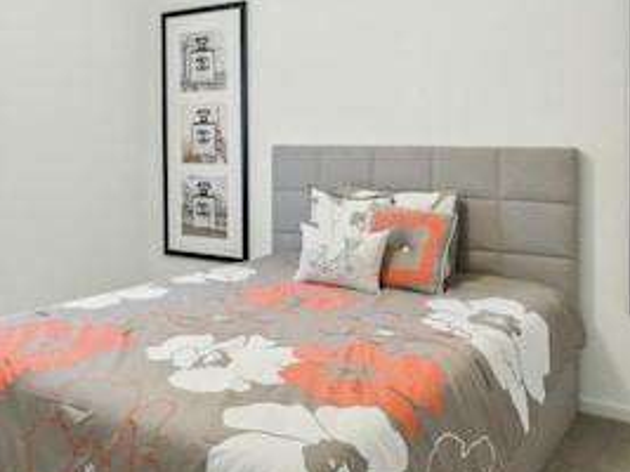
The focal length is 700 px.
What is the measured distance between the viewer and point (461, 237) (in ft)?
11.3

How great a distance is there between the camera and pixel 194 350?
87.0 inches

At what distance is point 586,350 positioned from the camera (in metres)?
3.36

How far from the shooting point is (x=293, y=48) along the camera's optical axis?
3933mm

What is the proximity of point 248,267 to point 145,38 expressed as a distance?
1931 mm

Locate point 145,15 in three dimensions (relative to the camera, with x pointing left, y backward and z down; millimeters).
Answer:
(1138, -4432, -1474)

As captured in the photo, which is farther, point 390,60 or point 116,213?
point 116,213

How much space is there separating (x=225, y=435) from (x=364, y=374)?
499 mm

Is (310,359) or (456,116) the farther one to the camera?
(456,116)

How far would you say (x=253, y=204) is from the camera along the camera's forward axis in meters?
4.24

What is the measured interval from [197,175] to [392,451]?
2996 millimetres

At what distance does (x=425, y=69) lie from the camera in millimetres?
3550

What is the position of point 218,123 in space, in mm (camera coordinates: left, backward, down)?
(615, -4298, -713)

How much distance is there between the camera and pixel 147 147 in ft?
15.1

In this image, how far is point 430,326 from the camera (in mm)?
2516

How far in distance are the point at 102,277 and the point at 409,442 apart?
10.0 feet

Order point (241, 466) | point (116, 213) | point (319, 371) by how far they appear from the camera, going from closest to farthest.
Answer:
point (241, 466), point (319, 371), point (116, 213)

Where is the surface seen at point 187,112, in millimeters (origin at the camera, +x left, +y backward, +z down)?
(833, -4409, -811)

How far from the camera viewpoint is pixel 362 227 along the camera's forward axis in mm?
3162

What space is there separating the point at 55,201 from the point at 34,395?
2323mm

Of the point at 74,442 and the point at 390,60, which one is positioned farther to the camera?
the point at 390,60

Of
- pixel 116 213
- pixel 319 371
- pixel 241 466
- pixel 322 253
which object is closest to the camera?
pixel 241 466

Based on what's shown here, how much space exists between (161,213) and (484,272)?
222cm
